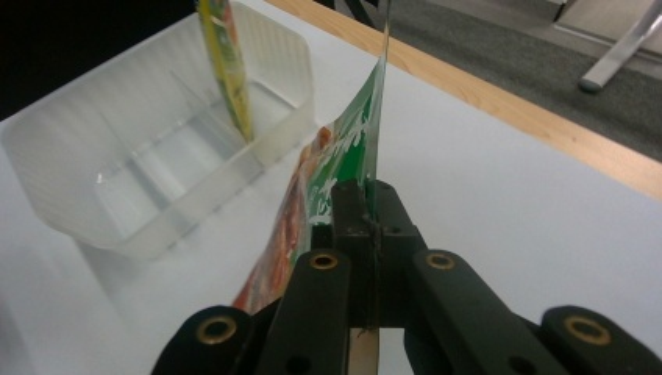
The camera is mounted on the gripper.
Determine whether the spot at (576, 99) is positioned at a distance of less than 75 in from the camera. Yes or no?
Yes
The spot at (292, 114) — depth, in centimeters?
Somewhere near 30.3 cm.
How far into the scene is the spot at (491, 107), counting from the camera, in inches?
Somewhere near 14.6 in.
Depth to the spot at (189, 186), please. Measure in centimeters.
33.3 cm, roughly.
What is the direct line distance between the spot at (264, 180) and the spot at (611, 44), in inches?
About 61.3 in.
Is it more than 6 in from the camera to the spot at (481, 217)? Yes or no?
Yes
